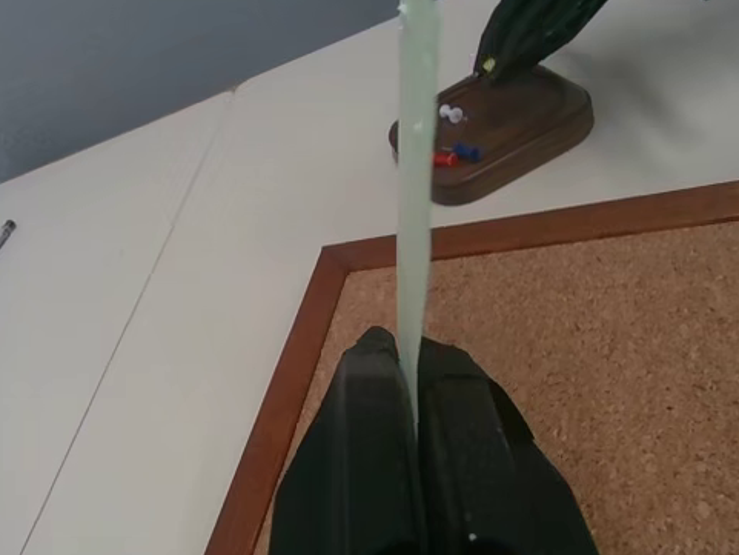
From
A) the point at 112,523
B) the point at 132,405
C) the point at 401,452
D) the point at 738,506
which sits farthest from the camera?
the point at 132,405

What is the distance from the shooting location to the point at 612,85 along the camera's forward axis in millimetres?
296

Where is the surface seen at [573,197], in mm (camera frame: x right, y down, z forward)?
(85, -33, 255)

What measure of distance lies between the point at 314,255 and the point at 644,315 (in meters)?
0.16

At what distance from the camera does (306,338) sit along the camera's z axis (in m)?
0.24

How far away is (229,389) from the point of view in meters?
0.26

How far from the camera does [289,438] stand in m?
0.21

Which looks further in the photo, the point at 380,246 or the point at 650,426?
the point at 380,246

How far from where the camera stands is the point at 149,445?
251mm

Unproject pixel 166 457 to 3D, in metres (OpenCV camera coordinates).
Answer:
(-0.084, 0.075, 0.243)

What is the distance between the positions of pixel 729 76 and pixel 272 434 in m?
0.24

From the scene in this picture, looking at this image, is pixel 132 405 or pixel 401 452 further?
pixel 132 405

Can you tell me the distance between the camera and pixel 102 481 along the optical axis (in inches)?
9.77

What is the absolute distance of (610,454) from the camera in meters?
0.16

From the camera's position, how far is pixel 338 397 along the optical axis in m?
0.07

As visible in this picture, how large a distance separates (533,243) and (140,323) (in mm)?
213

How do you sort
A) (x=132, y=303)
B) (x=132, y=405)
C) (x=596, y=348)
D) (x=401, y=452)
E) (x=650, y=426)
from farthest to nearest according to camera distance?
(x=132, y=303) → (x=132, y=405) → (x=596, y=348) → (x=650, y=426) → (x=401, y=452)

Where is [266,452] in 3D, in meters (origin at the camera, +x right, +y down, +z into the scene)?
(-0.036, 0.062, 0.208)

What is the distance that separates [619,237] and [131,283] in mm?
277

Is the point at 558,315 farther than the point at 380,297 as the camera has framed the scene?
No

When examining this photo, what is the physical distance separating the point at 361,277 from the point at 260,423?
7.7 centimetres

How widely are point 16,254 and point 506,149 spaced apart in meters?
0.41

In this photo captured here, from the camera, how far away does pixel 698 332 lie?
0.18 meters
